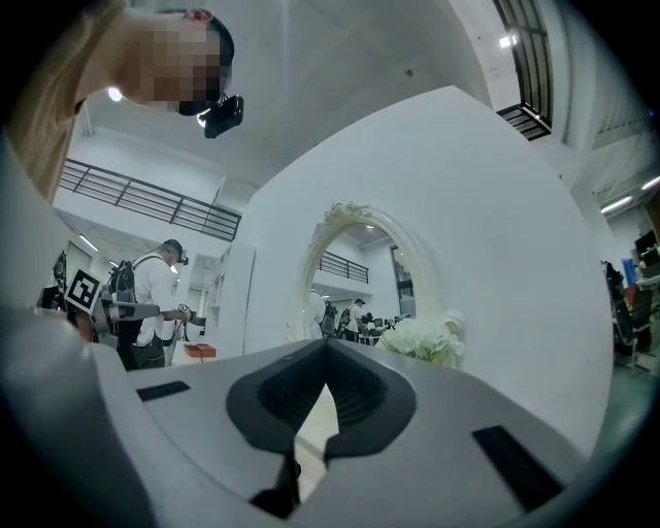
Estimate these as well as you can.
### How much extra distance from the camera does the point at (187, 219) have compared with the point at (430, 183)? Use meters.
2.52

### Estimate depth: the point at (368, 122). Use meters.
0.70

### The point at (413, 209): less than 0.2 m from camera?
no

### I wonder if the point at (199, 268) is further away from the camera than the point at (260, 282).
yes

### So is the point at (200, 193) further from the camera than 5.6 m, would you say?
no

